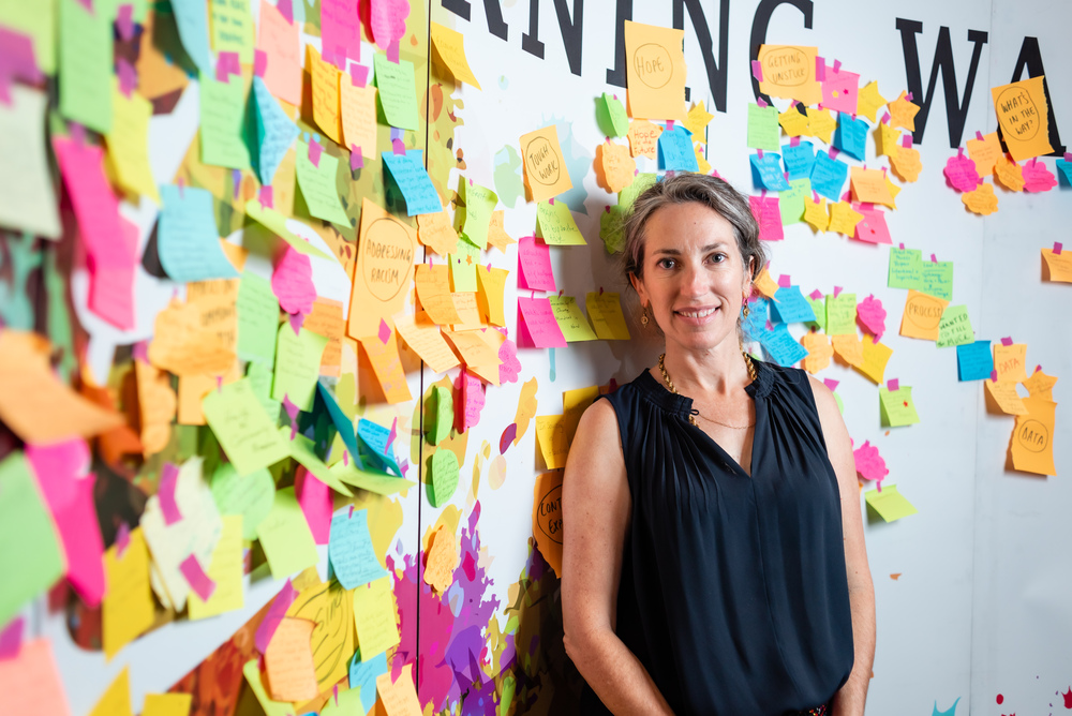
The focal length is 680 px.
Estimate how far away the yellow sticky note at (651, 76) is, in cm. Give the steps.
Opposite edges: (654, 25), (655, 119)
True span ≈ 18.9 cm
Span in the image = √((655 - 654)² + (119 - 25)²) = 94 px
Distance from the camera = focal length · true span / span in the image = 680 · 18.9 / 94 = 136.7 cm
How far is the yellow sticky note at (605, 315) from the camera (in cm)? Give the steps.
Opposite edges: (600, 291), (612, 339)
True span ≈ 9.7 cm
Span in the image = √((612 - 600)² + (339 - 291)²) = 49 px
Distance from the camera = focal length · true span / span in the image = 680 · 9.7 / 49 = 134.6 cm
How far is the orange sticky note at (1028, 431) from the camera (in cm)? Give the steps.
Opposite edges: (1031, 397), (1031, 473)
True span ≈ 18.8 cm
Span in the image = 473 - 397 = 76 px
Distance from the camera = focal length · true span / span in the image = 680 · 18.8 / 76 = 168.2 cm
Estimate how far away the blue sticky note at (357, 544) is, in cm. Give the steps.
Opposite edges: (341, 510), (365, 583)
True span ≈ 10.0 cm
Span in the image = √((365 - 341)² + (583 - 510)²) = 77 px
Distance from the camera = focal length · true span / span in the image = 680 · 10.0 / 77 = 88.3 cm
